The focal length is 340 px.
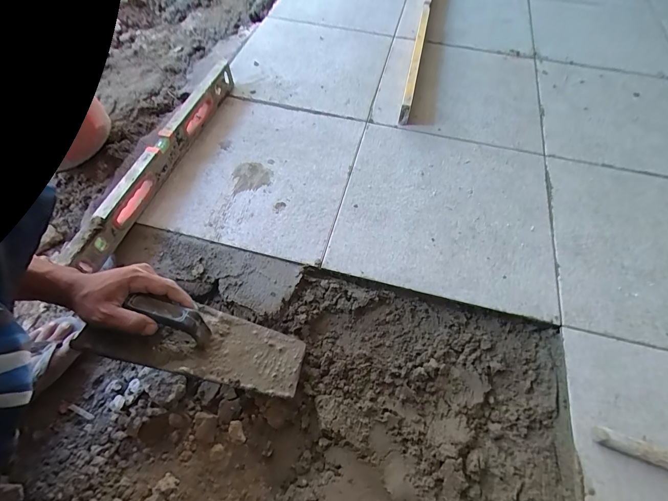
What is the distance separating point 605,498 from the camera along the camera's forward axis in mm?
423

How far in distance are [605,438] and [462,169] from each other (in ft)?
1.684

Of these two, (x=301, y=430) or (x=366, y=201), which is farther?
(x=366, y=201)

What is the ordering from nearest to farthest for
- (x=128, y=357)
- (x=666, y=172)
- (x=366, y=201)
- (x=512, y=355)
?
(x=128, y=357)
(x=512, y=355)
(x=366, y=201)
(x=666, y=172)

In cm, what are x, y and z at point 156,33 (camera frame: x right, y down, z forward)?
(-56.9, -69.5, 108.4)

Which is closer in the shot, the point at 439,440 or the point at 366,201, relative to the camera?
the point at 439,440

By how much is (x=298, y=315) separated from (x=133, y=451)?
1.003 ft

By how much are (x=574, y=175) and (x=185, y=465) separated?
91.1 centimetres

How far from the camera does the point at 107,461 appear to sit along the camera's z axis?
48.3cm

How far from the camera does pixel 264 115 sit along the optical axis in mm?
802

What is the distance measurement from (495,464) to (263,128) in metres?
0.769

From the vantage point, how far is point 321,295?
58.5cm

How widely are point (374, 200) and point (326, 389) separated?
36.2cm

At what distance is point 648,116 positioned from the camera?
856 millimetres

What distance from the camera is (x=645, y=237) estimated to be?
0.644 metres

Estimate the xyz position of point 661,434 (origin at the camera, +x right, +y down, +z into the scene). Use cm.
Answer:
(45.0, 25.3, 46.5)

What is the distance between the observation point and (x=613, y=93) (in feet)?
2.929

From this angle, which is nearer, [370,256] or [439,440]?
[439,440]

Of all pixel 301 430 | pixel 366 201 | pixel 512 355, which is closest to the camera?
pixel 301 430

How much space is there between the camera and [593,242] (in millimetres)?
633

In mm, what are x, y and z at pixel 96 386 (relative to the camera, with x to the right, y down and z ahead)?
(-378, 217, 539)

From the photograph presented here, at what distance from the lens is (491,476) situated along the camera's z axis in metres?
0.464

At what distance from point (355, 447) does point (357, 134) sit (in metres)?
0.629
